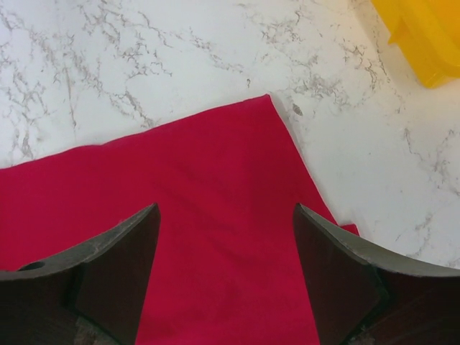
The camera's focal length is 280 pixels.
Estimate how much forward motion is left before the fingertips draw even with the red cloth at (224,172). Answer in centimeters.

8.9 cm ahead.

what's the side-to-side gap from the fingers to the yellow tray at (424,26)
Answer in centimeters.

That's 13.0 cm to the right.

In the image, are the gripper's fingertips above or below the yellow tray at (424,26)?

In the image, the gripper's fingertips are below the yellow tray at (424,26).

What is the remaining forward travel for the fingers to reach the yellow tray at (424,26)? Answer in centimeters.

Estimated 10.7 cm.

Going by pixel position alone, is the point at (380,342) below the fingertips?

Yes.

